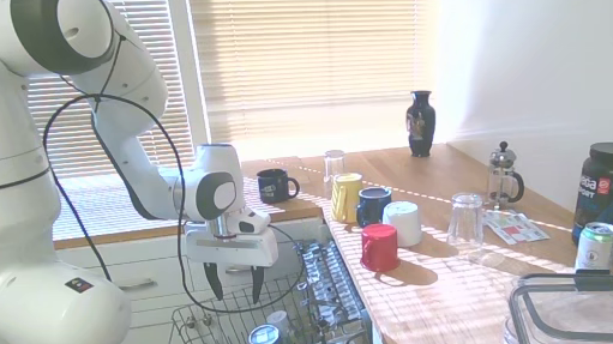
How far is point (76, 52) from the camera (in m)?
0.484
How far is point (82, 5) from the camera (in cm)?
47.8
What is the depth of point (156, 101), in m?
0.668
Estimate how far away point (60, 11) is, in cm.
46.3
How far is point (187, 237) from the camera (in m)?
0.993
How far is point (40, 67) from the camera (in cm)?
49.6
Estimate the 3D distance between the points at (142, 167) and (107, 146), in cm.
8.0
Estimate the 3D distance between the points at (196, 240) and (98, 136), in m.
0.316
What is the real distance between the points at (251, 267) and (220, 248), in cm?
7.6
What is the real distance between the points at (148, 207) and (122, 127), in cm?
20.8
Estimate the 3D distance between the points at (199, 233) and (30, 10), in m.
0.574
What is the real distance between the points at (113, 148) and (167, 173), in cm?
11.5
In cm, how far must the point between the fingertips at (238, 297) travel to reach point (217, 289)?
4.8
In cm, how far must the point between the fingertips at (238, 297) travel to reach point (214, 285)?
5.9
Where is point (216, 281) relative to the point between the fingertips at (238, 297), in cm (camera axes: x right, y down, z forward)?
-4.4, -3.9, -1.6
